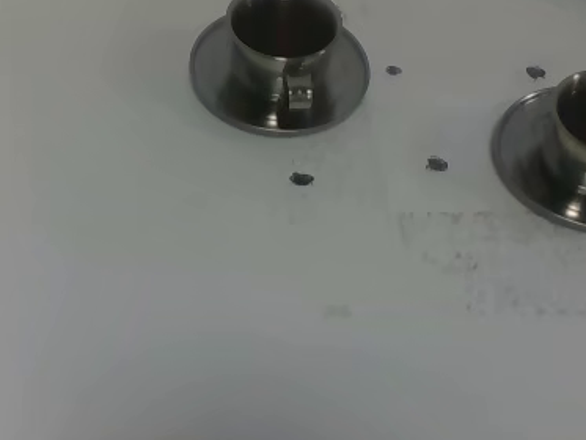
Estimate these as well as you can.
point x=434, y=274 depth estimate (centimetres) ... 45.8
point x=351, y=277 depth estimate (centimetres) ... 45.3
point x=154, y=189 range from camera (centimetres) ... 47.6
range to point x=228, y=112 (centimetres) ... 50.7
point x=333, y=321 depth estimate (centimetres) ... 43.6
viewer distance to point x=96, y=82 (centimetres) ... 52.0
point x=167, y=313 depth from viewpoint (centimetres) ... 43.1
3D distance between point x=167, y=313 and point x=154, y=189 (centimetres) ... 7.5
